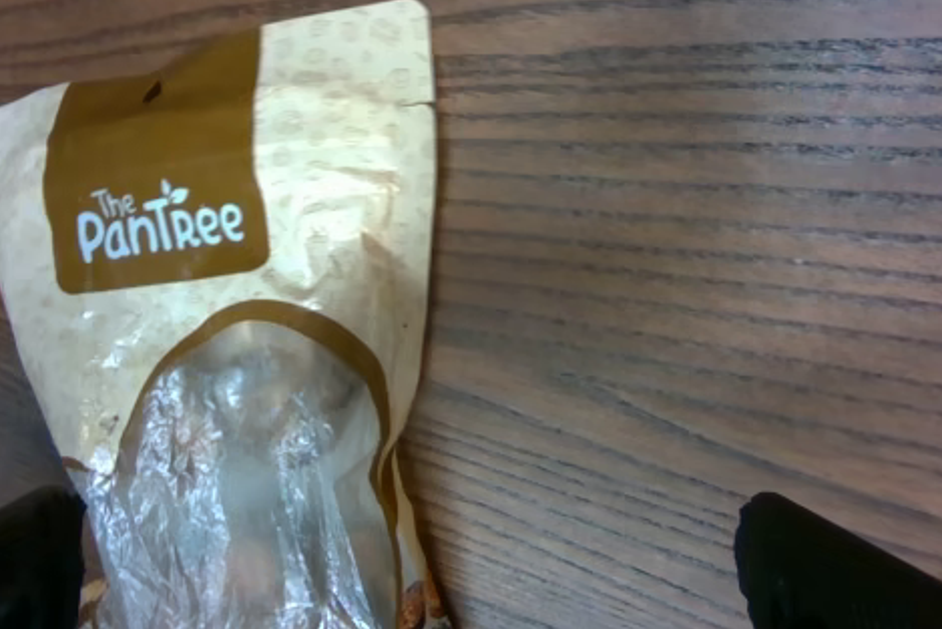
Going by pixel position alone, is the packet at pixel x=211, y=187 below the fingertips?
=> No
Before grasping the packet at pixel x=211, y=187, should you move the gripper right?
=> No
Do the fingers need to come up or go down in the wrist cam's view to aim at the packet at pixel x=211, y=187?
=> Up
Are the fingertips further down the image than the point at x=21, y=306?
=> Yes
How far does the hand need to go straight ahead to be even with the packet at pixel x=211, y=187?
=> 83 mm
